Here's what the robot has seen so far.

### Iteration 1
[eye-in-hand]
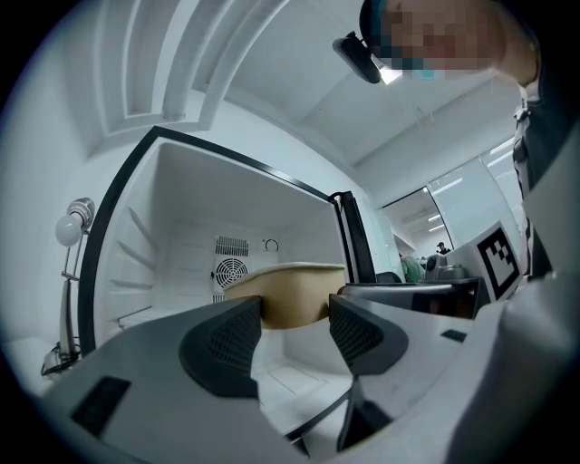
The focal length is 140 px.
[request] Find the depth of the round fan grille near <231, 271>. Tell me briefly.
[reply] About 12.8 inches from the camera.

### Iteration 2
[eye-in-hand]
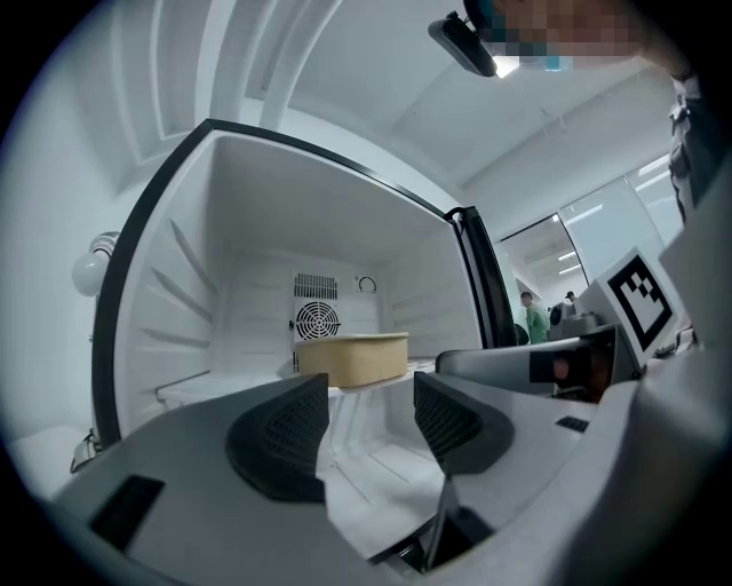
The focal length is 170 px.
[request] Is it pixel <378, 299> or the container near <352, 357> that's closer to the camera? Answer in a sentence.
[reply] The container near <352, 357> is in front.

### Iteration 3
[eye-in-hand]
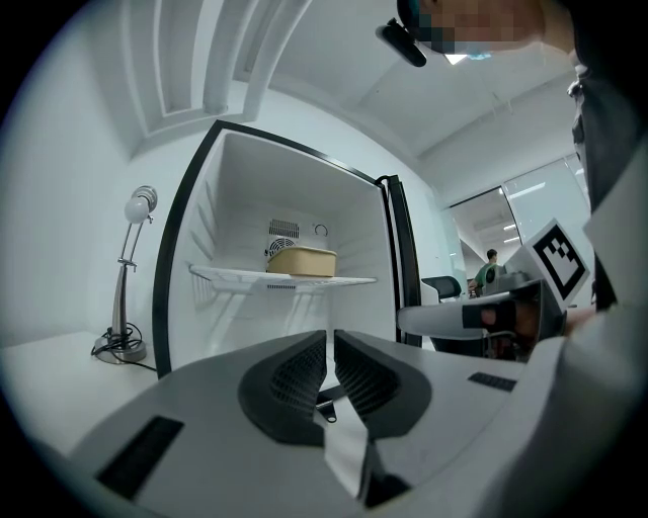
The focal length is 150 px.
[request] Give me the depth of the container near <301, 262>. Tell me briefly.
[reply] 9.8 inches.
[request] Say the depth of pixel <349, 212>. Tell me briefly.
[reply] Around 17.9 inches.
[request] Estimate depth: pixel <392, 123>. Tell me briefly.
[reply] 68.1 inches.
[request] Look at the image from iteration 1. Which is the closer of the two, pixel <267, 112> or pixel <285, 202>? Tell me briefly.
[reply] Looks like pixel <285, 202>.
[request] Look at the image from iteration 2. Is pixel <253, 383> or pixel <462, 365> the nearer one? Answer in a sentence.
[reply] That would be pixel <462, 365>.
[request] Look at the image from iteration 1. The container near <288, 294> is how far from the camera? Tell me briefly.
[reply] Approximately 3.5 inches.
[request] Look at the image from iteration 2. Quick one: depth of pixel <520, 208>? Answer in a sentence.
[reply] I'd say 68.3 inches.
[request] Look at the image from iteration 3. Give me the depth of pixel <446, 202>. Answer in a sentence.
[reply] Its depth is about 78.0 inches.
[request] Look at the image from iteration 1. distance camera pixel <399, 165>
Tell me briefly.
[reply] 78.5 inches.
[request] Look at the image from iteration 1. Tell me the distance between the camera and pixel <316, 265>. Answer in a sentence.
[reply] I'd say 3.9 inches.
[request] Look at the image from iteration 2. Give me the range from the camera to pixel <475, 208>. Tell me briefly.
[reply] Around 10.9 inches.
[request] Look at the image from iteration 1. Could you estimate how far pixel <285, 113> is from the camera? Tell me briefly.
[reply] Maybe 60.1 inches.
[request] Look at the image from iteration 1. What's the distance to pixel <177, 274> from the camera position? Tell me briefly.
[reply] Around 9.6 inches.
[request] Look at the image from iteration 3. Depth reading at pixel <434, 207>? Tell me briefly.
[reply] Maybe 69.7 inches.
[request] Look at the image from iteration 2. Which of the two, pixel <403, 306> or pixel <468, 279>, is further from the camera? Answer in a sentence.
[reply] Pixel <403, 306> is further away.
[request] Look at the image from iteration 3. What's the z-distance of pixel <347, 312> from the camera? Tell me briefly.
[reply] Close to 16.3 inches.
